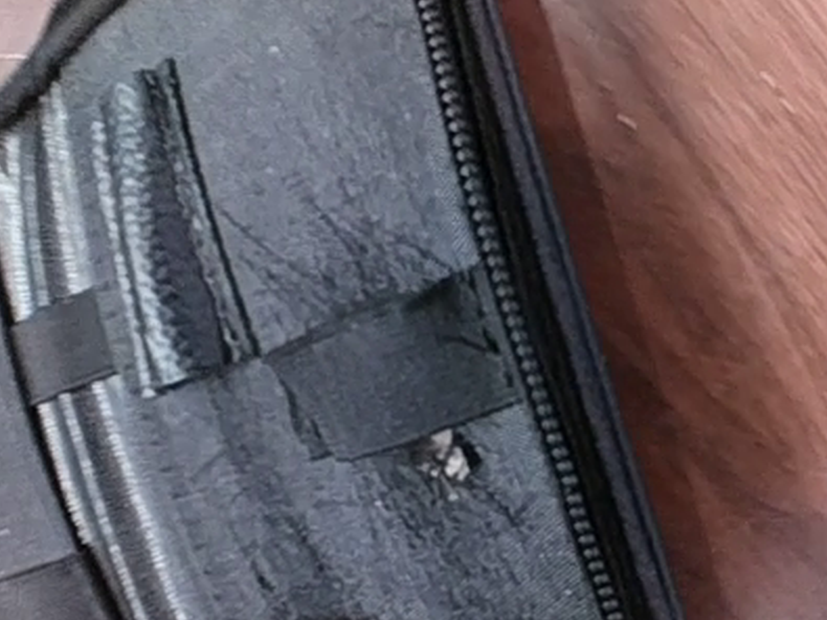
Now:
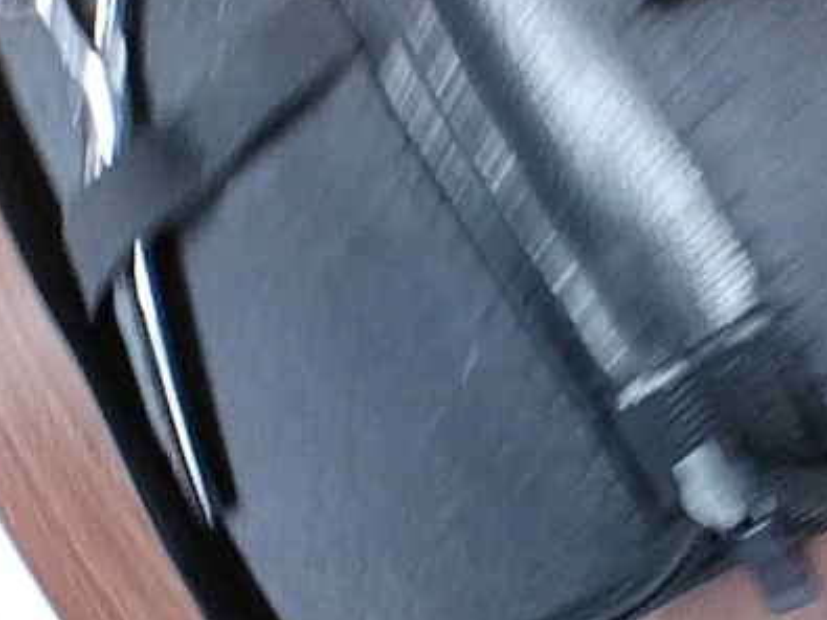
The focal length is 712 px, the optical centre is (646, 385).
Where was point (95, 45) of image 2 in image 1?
out of view
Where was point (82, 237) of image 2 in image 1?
out of view
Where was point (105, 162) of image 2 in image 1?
out of view
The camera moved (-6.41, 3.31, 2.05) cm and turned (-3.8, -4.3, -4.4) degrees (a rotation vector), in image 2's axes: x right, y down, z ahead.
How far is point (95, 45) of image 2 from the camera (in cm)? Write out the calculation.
Same point in image 1: out of view, so can't triangulate
Estimated depth ~ 9.7 cm
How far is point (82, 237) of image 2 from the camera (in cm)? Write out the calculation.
Same point in image 1: out of view, so can't triangulate
Estimated depth ~ 10.1 cm
